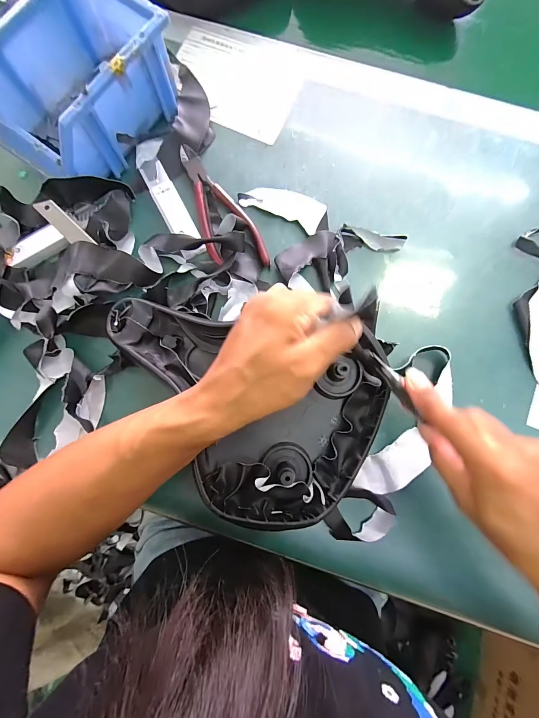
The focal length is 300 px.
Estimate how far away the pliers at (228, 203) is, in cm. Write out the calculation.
Opposite edges: (182, 144), (268, 267)
Real size across the view ≈ 15.9 cm
Size in the image = √((268 - 182)² + (267 - 144)²) = 150 px
Distance from the camera = focal length × real size / size in the image = 300 × 15.9 / 150 = 31.8 cm
